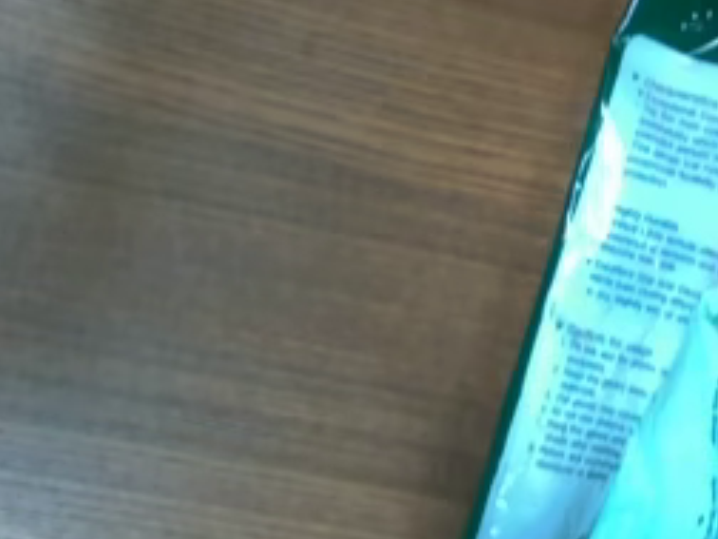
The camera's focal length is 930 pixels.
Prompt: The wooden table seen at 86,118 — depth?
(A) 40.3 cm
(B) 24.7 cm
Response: B

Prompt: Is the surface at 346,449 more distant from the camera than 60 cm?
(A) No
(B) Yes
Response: A

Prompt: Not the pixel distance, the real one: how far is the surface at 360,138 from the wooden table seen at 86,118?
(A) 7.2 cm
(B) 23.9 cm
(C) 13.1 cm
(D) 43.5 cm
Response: A

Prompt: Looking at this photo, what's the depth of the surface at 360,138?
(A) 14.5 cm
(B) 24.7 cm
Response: B

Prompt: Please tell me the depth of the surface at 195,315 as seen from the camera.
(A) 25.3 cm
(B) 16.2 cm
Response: A

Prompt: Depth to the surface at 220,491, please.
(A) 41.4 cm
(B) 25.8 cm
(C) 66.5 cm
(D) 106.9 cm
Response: B

